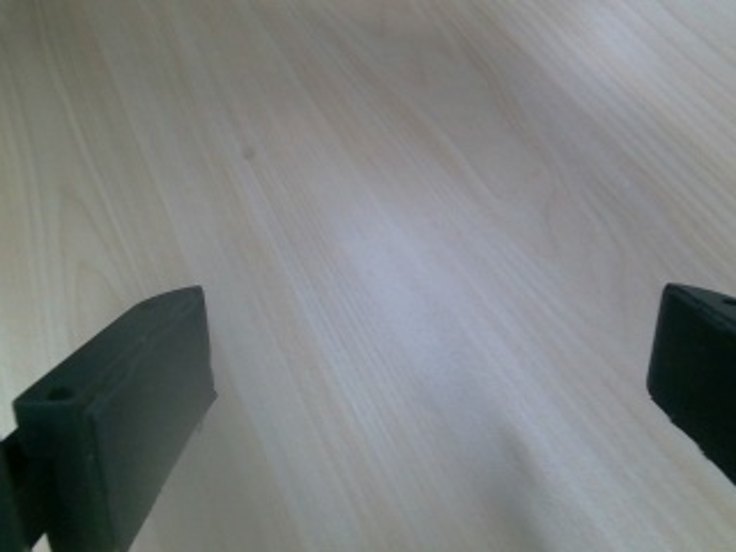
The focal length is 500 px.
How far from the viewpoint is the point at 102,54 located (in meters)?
0.264

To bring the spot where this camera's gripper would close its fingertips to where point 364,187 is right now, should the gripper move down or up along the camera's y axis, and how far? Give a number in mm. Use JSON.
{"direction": "up", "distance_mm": 44}

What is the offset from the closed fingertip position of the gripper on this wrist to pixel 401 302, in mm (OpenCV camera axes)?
(0, 3, 74)

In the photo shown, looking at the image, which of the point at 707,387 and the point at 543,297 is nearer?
the point at 707,387

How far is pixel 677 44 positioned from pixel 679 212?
0.097 meters

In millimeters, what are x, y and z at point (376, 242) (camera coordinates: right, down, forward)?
(3, -13, 198)

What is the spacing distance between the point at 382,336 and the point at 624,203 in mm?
111

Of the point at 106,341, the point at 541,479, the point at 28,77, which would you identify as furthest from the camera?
the point at 28,77

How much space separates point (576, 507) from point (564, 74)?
18.5 cm

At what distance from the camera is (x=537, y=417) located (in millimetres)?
163

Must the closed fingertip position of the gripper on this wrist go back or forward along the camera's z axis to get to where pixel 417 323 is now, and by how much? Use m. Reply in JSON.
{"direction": "forward", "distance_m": 0.069}

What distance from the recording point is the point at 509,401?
0.166 m

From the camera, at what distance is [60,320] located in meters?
0.195

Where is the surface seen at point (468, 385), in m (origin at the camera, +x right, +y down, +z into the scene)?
(0.034, 0.037, 0.170)

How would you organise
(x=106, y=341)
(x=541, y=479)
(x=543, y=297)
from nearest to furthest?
(x=106, y=341)
(x=541, y=479)
(x=543, y=297)

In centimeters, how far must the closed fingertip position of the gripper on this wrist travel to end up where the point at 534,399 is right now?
7.7

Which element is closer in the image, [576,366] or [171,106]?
[576,366]

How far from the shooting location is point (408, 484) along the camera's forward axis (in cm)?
15.7

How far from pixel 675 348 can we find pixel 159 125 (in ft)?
0.754

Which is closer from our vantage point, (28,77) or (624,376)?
(624,376)

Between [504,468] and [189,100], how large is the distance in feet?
0.699

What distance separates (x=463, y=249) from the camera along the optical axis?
7.59 inches

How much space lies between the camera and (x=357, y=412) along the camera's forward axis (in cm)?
16.9

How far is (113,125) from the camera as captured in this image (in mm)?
240

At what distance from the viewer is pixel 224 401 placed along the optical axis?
17.5 cm

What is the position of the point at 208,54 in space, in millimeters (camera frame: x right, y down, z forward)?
(-81, -113, 257)

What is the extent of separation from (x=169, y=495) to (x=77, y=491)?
11.2cm
